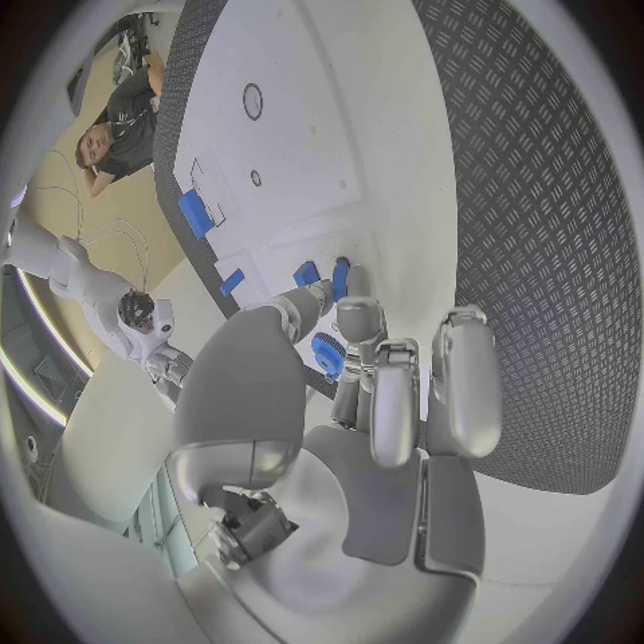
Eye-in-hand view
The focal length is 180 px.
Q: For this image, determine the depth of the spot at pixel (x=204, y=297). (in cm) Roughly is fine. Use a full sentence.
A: The spot at pixel (x=204, y=297) sits 129 cm from the camera.
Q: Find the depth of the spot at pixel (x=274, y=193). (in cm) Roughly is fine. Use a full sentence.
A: Seen from the camera, the spot at pixel (x=274, y=193) lies at a depth of 12 cm.
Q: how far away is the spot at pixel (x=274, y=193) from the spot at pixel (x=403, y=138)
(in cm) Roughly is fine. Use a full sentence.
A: The 3D distance between the spot at pixel (x=403, y=138) and the spot at pixel (x=274, y=193) comes to 10 cm.
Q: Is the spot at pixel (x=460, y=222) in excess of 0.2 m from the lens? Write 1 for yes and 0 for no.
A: 0
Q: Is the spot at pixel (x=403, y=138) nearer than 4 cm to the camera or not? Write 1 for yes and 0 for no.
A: 0
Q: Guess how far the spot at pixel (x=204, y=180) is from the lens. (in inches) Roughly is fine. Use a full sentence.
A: From the lens, the spot at pixel (x=204, y=180) is about 6 in away.
